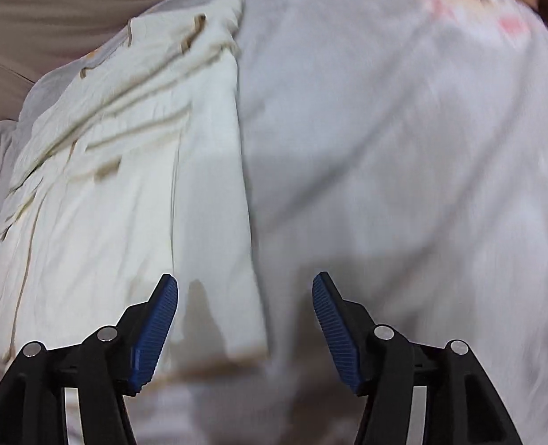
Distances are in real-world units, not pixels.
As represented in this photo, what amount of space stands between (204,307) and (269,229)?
0.186 ft

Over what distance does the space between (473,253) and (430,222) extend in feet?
0.10

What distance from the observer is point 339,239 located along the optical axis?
14.1cm

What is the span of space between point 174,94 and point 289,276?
21.7cm

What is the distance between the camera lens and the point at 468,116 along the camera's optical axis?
0.468 feet

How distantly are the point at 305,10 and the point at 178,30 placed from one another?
0.20 metres

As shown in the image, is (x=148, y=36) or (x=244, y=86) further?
(x=148, y=36)

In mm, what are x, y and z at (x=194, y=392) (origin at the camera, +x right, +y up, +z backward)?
(-40, -91, -122)

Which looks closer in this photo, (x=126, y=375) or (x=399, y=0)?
(x=126, y=375)

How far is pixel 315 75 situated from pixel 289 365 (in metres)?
0.22

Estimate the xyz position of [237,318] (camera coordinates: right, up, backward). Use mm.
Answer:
(-18, -49, -133)

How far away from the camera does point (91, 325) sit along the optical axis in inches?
5.88

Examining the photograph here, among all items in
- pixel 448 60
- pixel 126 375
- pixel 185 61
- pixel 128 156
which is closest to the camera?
pixel 126 375

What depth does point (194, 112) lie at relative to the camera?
21.6 centimetres

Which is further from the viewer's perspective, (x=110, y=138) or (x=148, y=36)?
(x=148, y=36)

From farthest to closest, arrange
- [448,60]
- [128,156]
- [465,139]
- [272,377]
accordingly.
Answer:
1. [128,156]
2. [448,60]
3. [465,139]
4. [272,377]

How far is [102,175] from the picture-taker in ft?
0.75

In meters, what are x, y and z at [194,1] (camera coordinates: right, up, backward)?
(-0.146, 0.441, -0.403)

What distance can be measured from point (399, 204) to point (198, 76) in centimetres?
22.7

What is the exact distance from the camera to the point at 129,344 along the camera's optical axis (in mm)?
69

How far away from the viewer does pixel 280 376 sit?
0.12 metres

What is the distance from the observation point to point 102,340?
6.5 cm

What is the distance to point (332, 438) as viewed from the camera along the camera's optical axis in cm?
9.4
